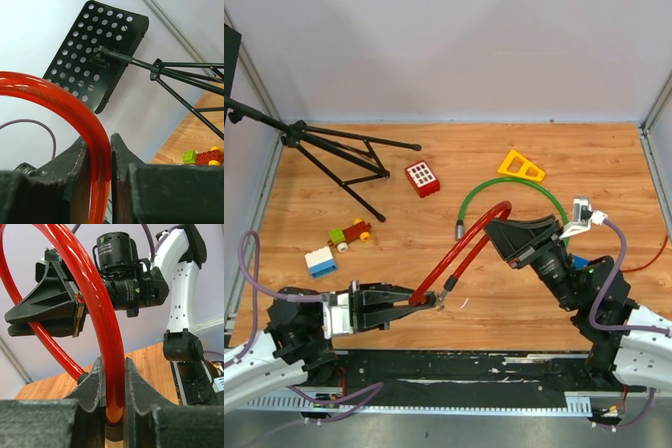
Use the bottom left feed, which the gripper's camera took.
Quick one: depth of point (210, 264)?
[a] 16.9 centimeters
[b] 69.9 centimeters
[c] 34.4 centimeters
[b]
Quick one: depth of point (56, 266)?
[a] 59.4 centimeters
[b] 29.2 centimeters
[b]
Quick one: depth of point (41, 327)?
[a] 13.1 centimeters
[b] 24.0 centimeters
[b]
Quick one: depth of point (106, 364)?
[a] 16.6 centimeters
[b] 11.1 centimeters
[b]
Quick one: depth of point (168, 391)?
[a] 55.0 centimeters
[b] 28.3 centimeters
[a]
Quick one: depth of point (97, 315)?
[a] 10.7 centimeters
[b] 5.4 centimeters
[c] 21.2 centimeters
[a]
